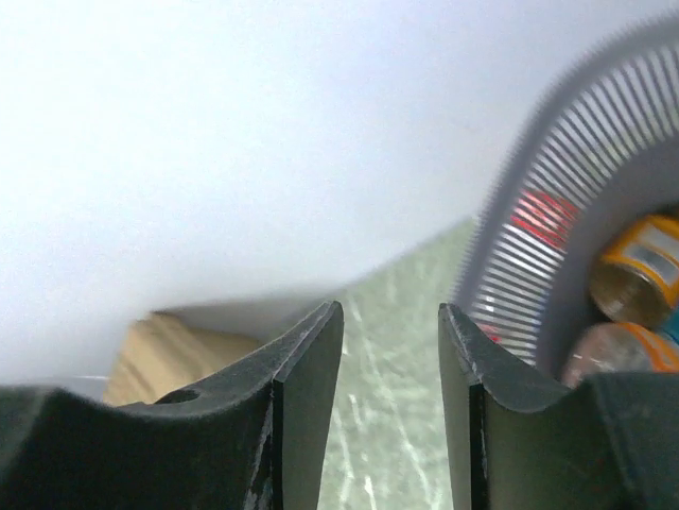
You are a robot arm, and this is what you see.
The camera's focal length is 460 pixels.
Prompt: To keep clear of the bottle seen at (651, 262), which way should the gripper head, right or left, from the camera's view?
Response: left

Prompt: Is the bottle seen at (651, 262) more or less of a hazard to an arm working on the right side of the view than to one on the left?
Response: more

